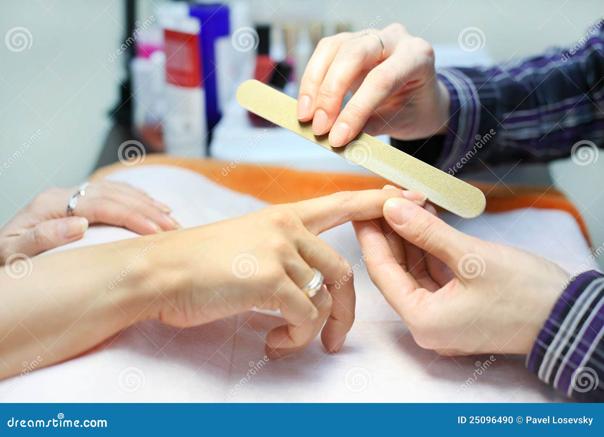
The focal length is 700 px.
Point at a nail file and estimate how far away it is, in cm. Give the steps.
Position in the image: (369, 154)
Edge pixels: (237, 90), (483, 208)
Size in pixels = √((483 − 237)² + (208 − 90)²) = 273 px
Physical size ≈ 18.1 cm
Depth = focal length × physical size ÷ size in pixels = 700 × 18.1 ÷ 273 = 46.4 cm
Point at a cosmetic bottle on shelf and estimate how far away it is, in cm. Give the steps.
Position in the image: (184, 90)
Edge pixels: (182, 17), (187, 155)
Size in pixels = √((187 − 182)² + (155 − 17)²) = 138 px
Physical size ≈ 14.2 cm
Depth = focal length × physical size ÷ size in pixels = 700 × 14.2 ÷ 138 = 72.0 cm
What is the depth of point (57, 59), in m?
0.664
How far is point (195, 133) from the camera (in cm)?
72.6
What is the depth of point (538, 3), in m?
0.791
